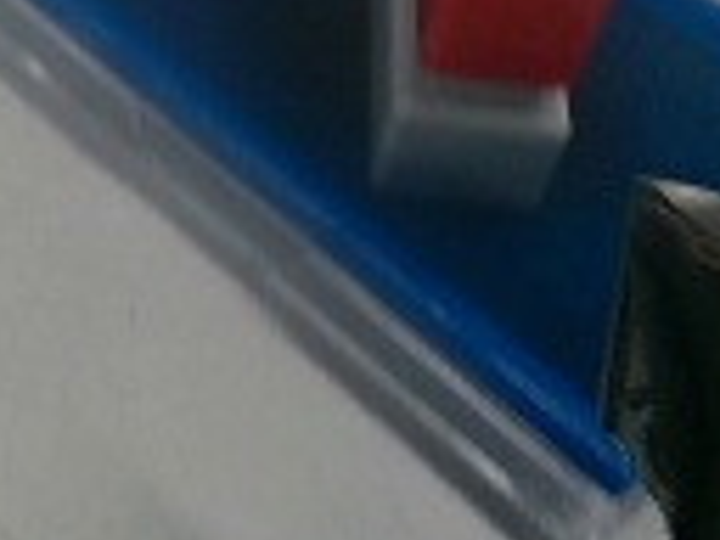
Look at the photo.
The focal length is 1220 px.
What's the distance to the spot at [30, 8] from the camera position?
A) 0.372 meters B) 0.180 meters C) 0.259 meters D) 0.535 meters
B) 0.180 meters
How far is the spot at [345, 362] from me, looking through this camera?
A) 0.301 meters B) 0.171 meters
B) 0.171 meters
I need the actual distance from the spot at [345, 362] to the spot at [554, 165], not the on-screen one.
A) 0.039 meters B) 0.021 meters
A) 0.039 meters
